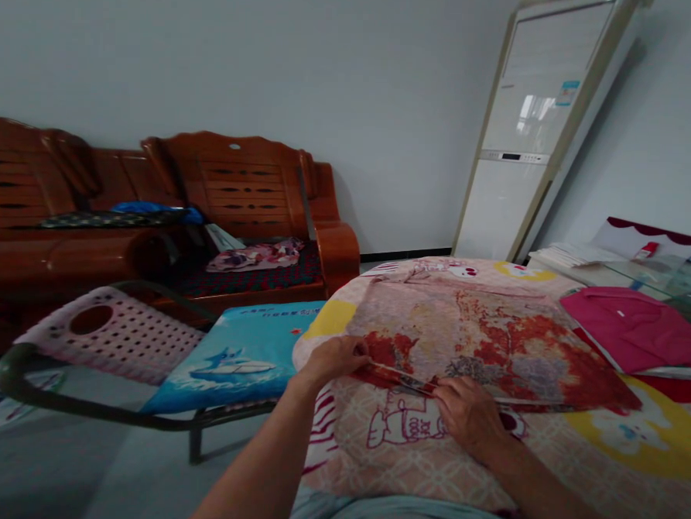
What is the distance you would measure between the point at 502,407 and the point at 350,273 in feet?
2.666

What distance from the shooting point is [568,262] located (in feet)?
2.888

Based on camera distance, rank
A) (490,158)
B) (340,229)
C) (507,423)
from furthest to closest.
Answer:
(490,158) → (340,229) → (507,423)

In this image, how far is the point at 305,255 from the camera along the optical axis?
1310 millimetres

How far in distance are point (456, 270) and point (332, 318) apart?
46.5 cm

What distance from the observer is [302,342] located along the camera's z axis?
0.585 m

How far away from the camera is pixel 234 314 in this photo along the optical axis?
81.7cm

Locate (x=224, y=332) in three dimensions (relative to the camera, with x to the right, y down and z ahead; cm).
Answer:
(-28.8, 24.4, 72.8)

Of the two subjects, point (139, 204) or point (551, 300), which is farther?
point (139, 204)

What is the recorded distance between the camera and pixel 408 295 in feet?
2.116

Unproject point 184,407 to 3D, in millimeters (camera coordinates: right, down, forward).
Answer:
(-310, 399, 598)

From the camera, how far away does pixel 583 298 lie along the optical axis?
46.5 centimetres

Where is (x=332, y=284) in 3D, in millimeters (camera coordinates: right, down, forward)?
(-45, 140, 1063)

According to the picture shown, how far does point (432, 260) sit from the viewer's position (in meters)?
0.864

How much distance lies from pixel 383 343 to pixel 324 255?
23.77 inches

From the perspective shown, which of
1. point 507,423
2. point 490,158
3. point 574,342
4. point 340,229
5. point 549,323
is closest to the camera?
point 507,423

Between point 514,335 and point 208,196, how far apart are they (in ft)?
4.781

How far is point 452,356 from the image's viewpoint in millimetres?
430

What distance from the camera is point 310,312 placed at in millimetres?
768

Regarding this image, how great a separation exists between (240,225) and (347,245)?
0.647 meters

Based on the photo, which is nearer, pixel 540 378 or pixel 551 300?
pixel 540 378

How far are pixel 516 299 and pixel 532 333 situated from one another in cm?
16.1
